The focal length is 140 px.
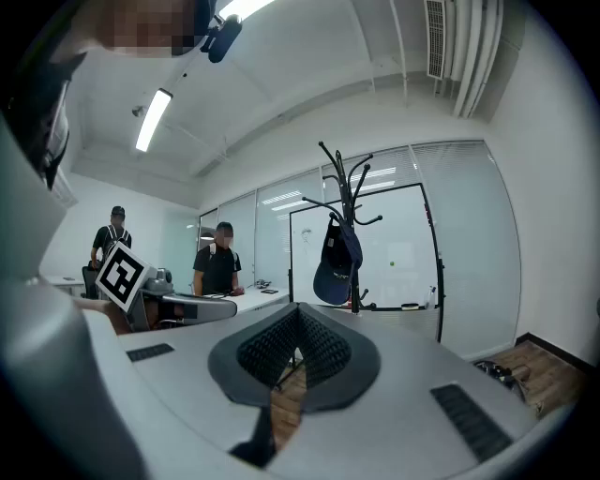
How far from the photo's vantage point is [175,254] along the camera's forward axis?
102.94 inches

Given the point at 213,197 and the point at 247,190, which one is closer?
the point at 247,190

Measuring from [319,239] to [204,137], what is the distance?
2977mm

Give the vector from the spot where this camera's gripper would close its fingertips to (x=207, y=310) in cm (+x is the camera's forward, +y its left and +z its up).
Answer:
(5.0, 11.7, -4.6)

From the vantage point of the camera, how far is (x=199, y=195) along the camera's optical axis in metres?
3.264

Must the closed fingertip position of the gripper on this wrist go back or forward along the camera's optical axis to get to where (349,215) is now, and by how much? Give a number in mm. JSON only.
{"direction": "forward", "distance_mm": 464}

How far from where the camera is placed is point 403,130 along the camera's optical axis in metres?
1.258

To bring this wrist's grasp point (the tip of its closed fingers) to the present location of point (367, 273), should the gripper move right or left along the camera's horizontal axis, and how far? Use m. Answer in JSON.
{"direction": "right", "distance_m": 0.508}

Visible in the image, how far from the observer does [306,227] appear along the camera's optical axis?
1.317m

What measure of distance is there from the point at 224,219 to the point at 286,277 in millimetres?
1830

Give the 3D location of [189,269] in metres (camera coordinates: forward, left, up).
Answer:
(2.842, 2.645, -0.797)

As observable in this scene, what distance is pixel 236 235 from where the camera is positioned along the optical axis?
233.6 centimetres

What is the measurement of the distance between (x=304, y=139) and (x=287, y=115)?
2.360ft

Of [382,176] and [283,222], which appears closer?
[382,176]

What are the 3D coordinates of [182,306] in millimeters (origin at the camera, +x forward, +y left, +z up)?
(134, 145, -86)

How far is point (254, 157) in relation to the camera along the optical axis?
8.002ft

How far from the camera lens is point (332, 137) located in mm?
1718

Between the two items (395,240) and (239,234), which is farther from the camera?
(239,234)

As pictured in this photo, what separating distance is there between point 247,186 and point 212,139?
1304 millimetres

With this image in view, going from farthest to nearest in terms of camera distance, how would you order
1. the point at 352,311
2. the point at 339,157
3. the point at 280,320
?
the point at 339,157 → the point at 352,311 → the point at 280,320

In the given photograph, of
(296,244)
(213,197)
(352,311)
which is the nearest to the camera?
(352,311)

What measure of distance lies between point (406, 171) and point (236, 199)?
2693 millimetres

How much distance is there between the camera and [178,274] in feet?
8.497

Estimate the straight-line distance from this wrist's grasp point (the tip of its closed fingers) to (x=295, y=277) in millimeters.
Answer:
1221

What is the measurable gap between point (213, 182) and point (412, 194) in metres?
3.883

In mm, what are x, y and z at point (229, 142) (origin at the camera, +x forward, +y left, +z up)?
(2409, 1458, 1926)

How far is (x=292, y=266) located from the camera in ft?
4.322
